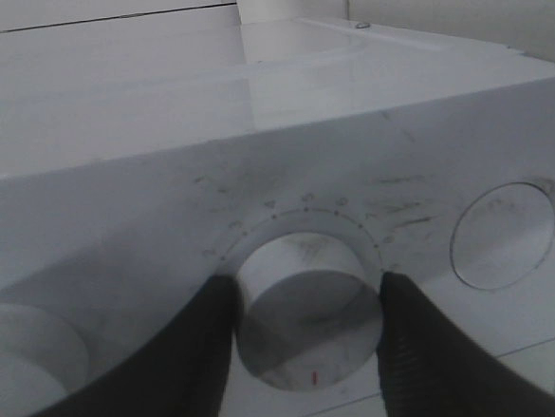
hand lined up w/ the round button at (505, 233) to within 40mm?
no
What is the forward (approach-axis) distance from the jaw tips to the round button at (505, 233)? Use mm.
The round button at (505, 233): 26mm.
